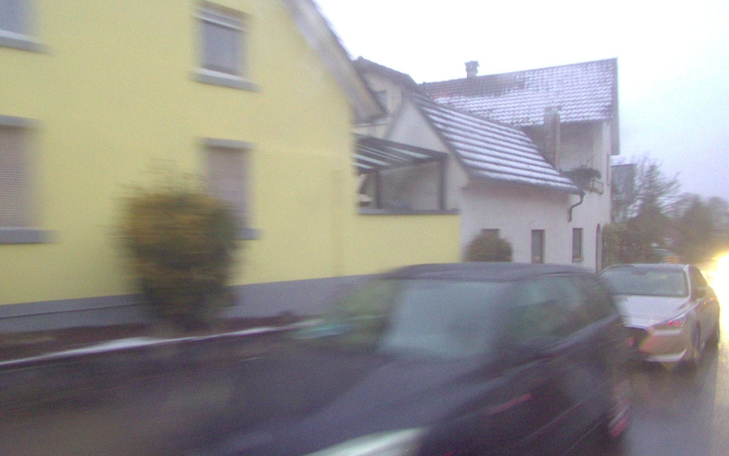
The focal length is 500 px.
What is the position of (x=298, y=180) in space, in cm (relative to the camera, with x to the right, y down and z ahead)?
(-132, -91, 992)

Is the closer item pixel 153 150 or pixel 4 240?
pixel 4 240

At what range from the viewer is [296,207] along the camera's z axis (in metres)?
9.85

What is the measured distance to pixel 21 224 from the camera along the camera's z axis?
22.0ft

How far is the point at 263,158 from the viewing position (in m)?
9.36

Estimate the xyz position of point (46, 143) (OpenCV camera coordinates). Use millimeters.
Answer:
(-4622, -1177, 6952)

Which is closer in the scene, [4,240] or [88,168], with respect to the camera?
[4,240]

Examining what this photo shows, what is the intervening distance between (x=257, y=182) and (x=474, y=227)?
591 cm

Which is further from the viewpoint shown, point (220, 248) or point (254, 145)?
point (254, 145)

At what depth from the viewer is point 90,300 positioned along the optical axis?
23.9 feet

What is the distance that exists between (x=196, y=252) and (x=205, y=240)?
21 cm

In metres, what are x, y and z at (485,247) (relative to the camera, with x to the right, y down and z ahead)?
(2.82, 0.45, 11.88)

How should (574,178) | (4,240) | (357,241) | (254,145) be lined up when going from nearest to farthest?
1. (4,240)
2. (254,145)
3. (357,241)
4. (574,178)

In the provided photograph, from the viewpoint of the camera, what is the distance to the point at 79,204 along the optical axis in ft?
23.8

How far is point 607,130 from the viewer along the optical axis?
2143cm

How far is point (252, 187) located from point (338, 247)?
7.72ft

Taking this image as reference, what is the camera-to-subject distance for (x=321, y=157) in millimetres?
10286

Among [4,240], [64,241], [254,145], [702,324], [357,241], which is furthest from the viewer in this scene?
[357,241]

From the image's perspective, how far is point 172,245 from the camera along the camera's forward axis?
647 centimetres

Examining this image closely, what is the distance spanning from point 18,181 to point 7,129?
0.69 m

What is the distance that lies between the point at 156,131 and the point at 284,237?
3.00m

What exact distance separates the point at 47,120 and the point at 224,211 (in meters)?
2.85

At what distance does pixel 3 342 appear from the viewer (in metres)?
5.25
